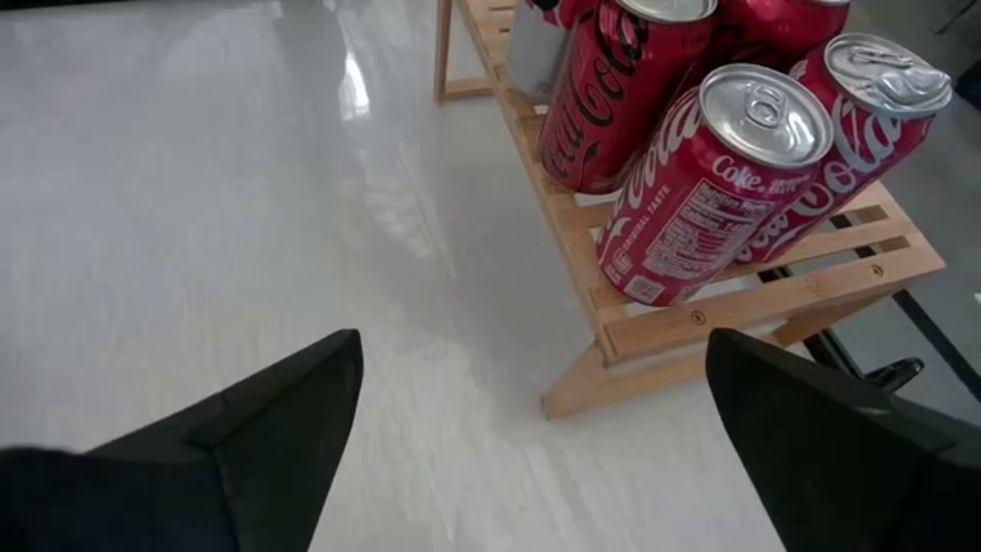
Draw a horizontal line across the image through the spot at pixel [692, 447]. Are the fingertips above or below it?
above
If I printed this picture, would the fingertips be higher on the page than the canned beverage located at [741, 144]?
no
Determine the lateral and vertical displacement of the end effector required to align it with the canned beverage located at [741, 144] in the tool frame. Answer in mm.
right by 83 mm and up by 36 mm
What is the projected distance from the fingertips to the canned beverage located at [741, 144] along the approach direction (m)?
0.096 m
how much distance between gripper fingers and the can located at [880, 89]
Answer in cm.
20.4 cm
